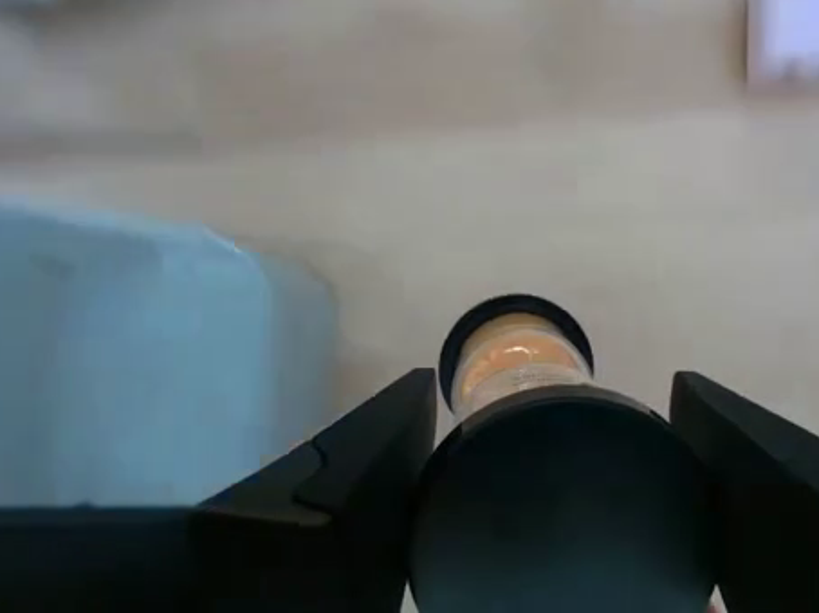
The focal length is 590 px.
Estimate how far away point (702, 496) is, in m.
0.084
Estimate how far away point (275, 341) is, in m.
0.267
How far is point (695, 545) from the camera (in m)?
0.085
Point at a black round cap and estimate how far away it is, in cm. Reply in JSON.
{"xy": [565, 514], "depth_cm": 8.6}
